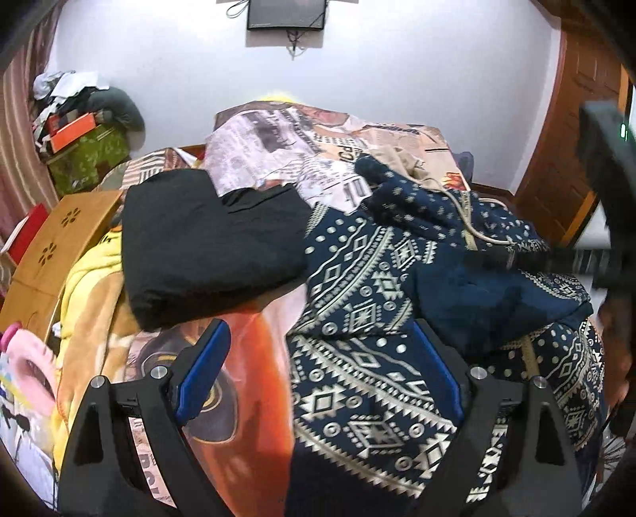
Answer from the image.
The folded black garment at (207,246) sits 26.1 cm from the camera.
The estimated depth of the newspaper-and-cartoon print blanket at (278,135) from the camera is 53.1 cm.
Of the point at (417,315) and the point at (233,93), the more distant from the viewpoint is the point at (233,93).
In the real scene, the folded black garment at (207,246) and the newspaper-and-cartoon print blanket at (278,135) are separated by 39.1 cm, point to point.
